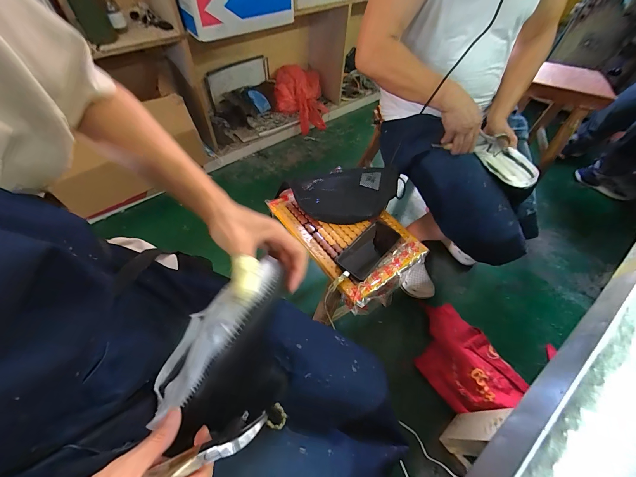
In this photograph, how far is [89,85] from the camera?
31.0cm

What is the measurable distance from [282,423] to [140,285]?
28.8 cm

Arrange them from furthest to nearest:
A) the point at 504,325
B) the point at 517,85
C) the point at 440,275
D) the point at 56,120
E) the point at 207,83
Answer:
1. the point at 207,83
2. the point at 440,275
3. the point at 504,325
4. the point at 517,85
5. the point at 56,120

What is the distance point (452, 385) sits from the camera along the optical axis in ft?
2.923

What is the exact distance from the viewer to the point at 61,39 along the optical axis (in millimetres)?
287

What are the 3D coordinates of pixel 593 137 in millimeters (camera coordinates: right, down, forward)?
(1520, -554, 1523)

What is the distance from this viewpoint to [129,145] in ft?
1.102

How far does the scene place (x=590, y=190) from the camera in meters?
1.460

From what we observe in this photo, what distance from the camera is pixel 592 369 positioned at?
307mm

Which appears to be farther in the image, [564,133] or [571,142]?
[571,142]

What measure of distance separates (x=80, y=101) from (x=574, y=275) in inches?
64.49

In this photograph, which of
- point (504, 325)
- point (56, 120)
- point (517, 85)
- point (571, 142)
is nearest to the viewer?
point (56, 120)

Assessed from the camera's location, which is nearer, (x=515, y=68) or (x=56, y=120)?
(x=56, y=120)

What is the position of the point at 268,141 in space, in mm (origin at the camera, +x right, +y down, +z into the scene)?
(-274, -539, 1542)

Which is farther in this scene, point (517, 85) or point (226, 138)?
point (226, 138)

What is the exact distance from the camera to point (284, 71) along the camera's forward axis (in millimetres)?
1546

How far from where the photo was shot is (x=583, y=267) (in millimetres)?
1193

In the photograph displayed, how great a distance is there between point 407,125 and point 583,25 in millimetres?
1697

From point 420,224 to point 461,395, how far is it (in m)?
0.559

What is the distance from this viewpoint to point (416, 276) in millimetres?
1053

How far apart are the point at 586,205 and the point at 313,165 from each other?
1.413 metres

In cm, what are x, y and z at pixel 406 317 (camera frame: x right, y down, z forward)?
(33.5, 29.8, 105.0)

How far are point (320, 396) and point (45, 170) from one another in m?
0.435
